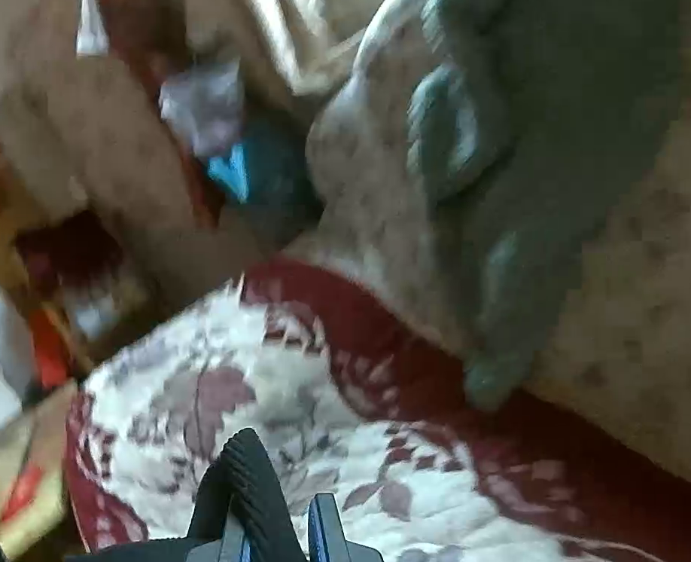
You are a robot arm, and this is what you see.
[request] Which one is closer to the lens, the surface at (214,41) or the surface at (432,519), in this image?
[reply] the surface at (432,519)
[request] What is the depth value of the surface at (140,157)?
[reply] 1.369 m
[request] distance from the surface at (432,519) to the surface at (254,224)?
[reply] 0.916 m
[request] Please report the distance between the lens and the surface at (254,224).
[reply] 1.138 m
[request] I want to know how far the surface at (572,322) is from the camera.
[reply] 0.393 m
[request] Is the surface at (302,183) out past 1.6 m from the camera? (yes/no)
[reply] no
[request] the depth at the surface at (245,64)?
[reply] 0.929 m
